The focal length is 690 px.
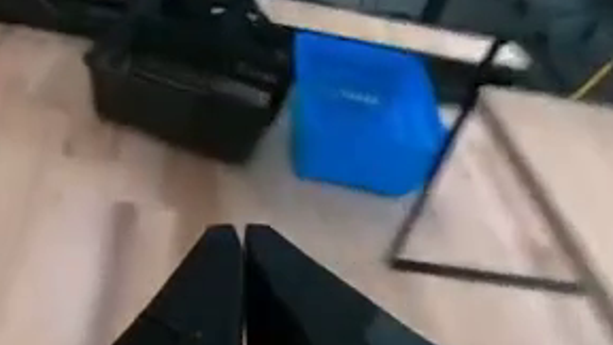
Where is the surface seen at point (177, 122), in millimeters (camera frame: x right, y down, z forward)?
(-99, -38, 521)

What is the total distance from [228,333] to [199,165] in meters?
0.46

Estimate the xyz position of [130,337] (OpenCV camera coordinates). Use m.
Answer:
(-0.018, 0.017, 0.068)

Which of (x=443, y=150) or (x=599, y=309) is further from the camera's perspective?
(x=443, y=150)

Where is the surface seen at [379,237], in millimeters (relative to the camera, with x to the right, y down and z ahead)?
(50, 46, 524)

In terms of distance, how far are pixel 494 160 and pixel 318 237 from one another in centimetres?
23.4

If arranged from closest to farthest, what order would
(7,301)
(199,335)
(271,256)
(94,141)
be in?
(199,335)
(271,256)
(7,301)
(94,141)

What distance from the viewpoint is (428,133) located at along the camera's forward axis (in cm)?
55.9

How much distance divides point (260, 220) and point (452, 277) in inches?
5.49

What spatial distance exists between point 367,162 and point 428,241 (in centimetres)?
7.3

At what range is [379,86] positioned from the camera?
0.66 m

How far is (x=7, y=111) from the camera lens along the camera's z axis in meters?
0.50

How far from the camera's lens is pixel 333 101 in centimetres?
64.7

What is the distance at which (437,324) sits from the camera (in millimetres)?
472

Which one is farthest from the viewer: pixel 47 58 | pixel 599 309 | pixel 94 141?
pixel 47 58

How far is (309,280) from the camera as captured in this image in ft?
0.28

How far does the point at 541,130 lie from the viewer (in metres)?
0.40

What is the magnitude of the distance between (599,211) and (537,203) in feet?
0.09

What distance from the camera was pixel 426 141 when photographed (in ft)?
1.79

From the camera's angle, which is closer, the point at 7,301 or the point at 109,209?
the point at 7,301

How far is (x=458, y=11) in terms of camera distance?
3.14 metres

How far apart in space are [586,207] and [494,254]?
0.682ft

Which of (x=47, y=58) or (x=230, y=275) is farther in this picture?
(x=47, y=58)
